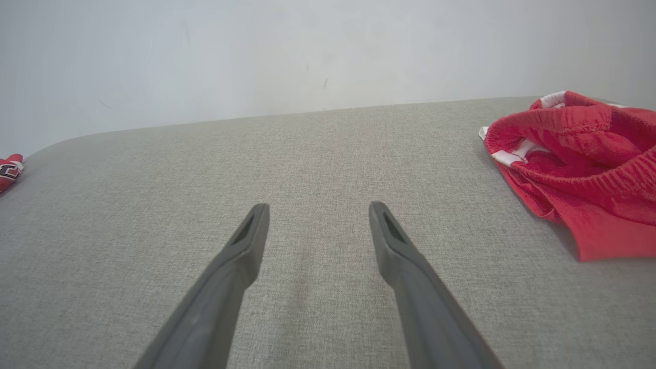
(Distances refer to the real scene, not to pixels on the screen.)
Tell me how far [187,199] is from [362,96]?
1.384 ft

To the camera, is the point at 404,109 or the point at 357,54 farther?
the point at 357,54

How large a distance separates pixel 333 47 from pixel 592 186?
46.0cm

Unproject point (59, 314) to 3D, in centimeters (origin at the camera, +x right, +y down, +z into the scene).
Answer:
(-17.2, 7.1, 15.1)

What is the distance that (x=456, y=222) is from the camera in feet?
0.57

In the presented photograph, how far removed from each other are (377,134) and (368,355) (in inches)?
8.77

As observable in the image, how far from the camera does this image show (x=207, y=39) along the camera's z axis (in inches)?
19.29

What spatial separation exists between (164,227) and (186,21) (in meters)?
0.49

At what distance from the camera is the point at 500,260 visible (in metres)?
0.15

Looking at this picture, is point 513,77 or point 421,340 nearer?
point 421,340

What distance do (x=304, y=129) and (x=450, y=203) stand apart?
7.51 inches

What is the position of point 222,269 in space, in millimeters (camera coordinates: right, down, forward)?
(-32, 20, 76)

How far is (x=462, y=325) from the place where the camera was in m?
0.06

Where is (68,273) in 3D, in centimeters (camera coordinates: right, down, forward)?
(-18.5, 5.0, 17.2)

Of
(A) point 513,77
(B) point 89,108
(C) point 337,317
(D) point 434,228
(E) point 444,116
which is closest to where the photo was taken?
(C) point 337,317

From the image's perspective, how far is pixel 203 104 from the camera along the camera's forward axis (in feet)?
1.89

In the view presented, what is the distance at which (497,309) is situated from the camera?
13.1 cm

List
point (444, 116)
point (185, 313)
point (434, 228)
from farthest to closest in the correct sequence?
point (444, 116), point (434, 228), point (185, 313)

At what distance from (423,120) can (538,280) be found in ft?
0.71

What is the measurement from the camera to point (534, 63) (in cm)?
43.4

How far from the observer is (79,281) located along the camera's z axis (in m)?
0.17

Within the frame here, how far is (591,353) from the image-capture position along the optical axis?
0.366ft

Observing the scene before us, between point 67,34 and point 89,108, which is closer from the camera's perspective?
point 67,34
